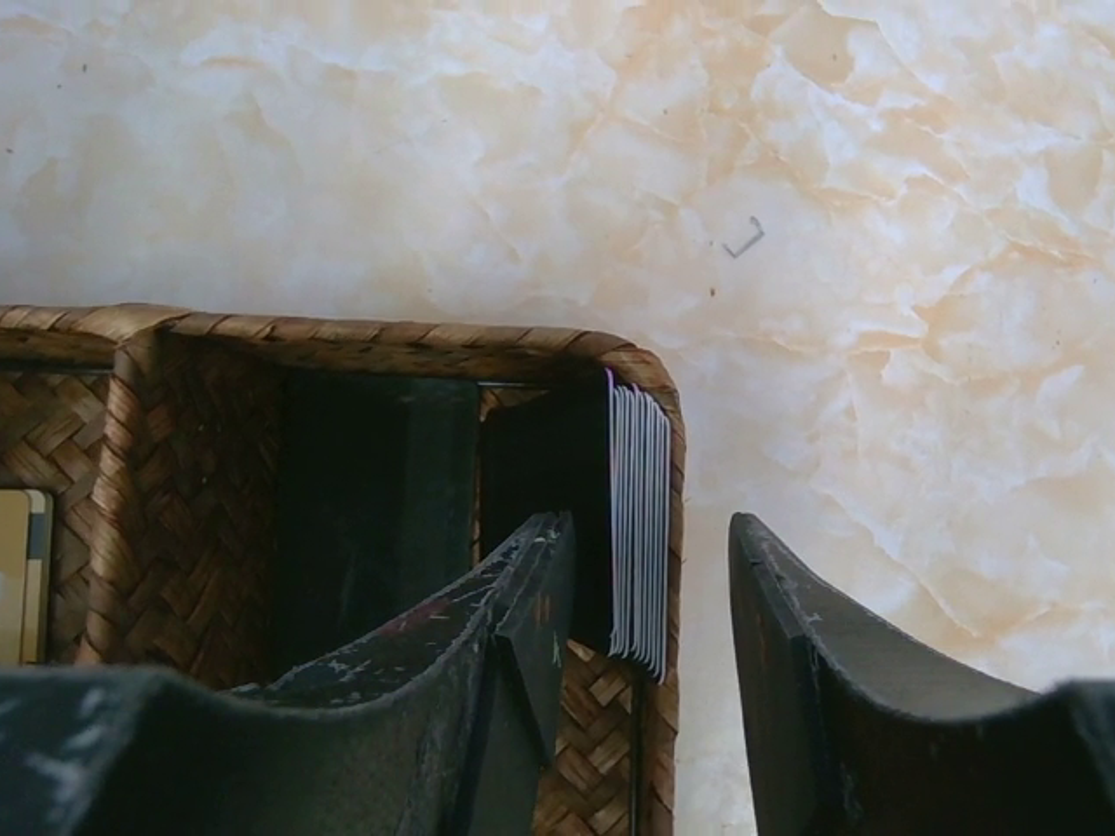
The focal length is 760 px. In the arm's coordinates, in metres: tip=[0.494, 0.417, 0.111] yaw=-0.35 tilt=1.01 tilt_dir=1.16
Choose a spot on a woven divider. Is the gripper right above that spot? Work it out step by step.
Woven divider: at (157, 596)
Going straight down, the gripper lands at: (644, 527)
Gap right in the picture: about -0.100 m
Gap up in the picture: about -0.015 m
Picture right, in the arm's axes = (cos(yaw), sin(yaw)) = (cos(-0.35), sin(-0.35)) = (0.939, -0.343)
Picture up, in the arm's axes = (-sin(yaw), cos(yaw)) = (0.343, 0.939)
Move = gap right * picture right + gap up * picture up = -0.100 * (0.939, -0.343) + (-0.015) * (0.343, 0.939) = (-0.099, 0.020) m
Goal = tip + move = (0.494, 0.417) + (-0.099, 0.020) = (0.395, 0.437) m
Length of the move = sqrt((-0.099)^2 + 0.020^2) = 0.101 m
Lined up (within 0.02 m)? 0.101 >= 0.02, so no
